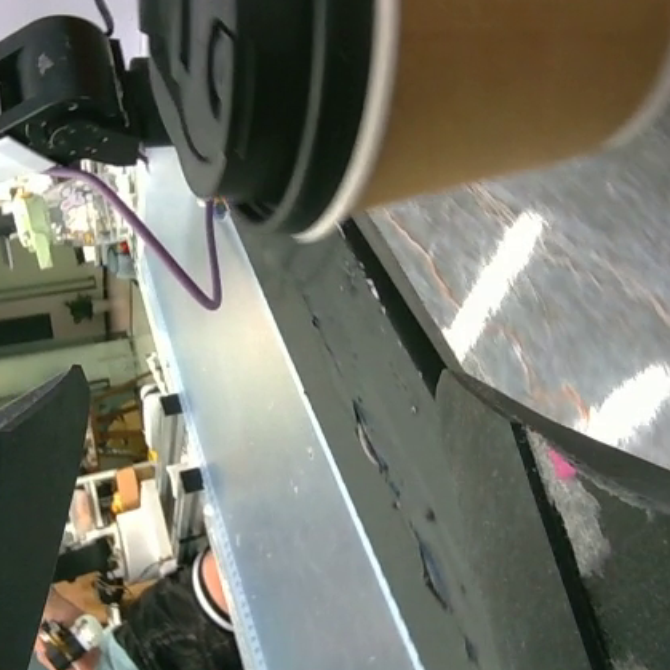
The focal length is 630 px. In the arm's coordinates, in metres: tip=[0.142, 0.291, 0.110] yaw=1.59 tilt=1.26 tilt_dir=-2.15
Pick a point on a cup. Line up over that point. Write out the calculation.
Cup: at (512, 43)
Going straight down, the gripper lands at: (584, 330)
Gap right in the picture ≈ 0.029 m (as if seen from straight overhead; perspective puts the point's pixel left of the landing spot)
Gap up in the picture ≈ 0.074 m
Picture right, in the arm's axes = (cos(yaw), sin(yaw)) = (cos(1.59), sin(1.59)) = (-0.019, 1.000)
Picture up, in the arm's axes = (-sin(yaw), cos(yaw)) = (-1.000, -0.019)
Move = gap right × picture right + gap up × picture up = 0.029 × (-0.019, 1.000) + 0.074 × (-1.000, -0.019) = (-0.075, 0.028) m
Target = tip + move = (0.142, 0.291) + (-0.075, 0.028) = (0.067, 0.319) m
Distance to move = √((-0.075)² + 0.028²) = 0.080 m
Lined up before moving (within 0.02 m)? 0.080 ≥ 0.02, so no
